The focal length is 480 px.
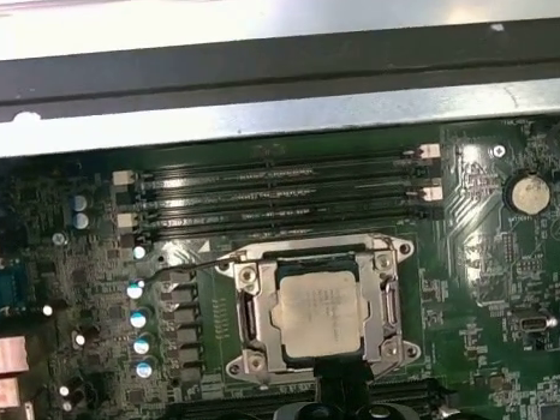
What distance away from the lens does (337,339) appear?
24.5cm

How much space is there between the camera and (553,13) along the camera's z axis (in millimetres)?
252

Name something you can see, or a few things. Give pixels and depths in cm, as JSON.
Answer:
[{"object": "metal-framed socket", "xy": [244, 318], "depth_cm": 25.0}, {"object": "green motherboard", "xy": [494, 300], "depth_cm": 24.9}, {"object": "cpu", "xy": [316, 316], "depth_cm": 24.5}]

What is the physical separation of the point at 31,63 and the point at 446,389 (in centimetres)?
24.2

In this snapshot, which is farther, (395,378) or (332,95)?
(395,378)

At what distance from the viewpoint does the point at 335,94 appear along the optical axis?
0.311 ft

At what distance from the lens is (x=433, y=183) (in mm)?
229

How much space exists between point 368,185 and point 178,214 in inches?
3.88

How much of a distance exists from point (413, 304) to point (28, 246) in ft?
0.669

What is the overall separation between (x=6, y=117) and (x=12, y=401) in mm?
189

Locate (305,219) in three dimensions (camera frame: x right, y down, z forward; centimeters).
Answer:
(1.4, 0.5, 24.7)

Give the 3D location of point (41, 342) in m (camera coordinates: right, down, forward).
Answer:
(-0.119, 0.066, 0.246)

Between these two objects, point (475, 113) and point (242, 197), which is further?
point (242, 197)

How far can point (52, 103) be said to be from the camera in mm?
96

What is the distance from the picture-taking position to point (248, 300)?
25.0 cm

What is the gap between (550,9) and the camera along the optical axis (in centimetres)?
25.2

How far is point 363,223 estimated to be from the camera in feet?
0.807
